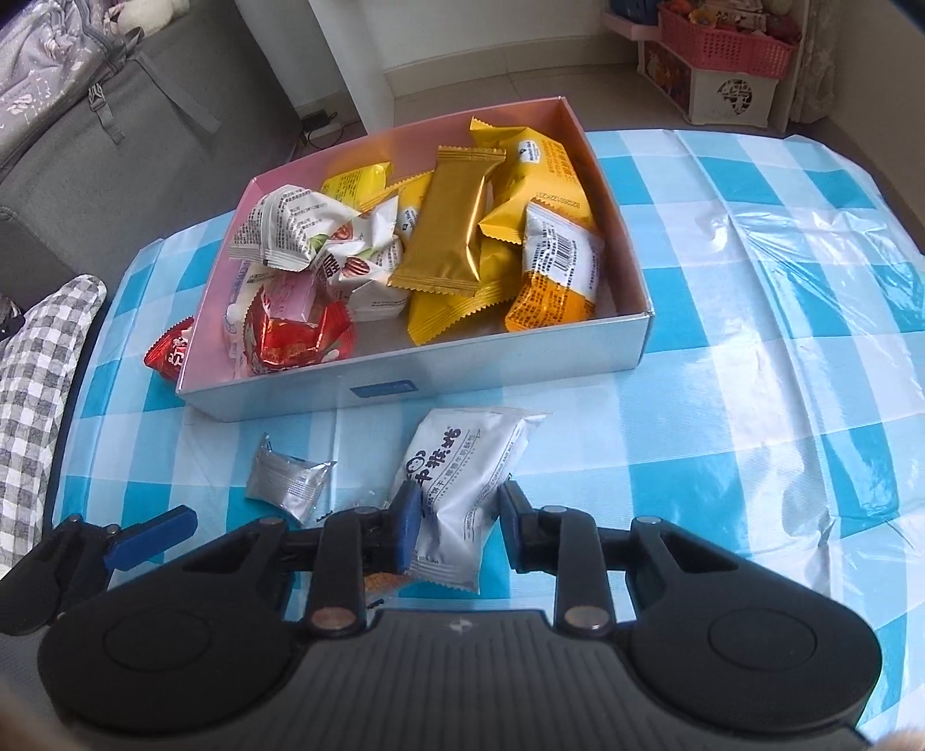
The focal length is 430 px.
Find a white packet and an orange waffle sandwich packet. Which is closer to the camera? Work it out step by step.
White packet: pixel (461, 452), depth ≈ 14.4 cm
Orange waffle sandwich packet: pixel (560, 251), depth ≈ 19.1 cm
Depths: 14.4 < 19.1
Closer to the camera: white packet
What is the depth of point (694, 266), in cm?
21.9
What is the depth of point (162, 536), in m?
0.162
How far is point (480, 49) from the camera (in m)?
0.886
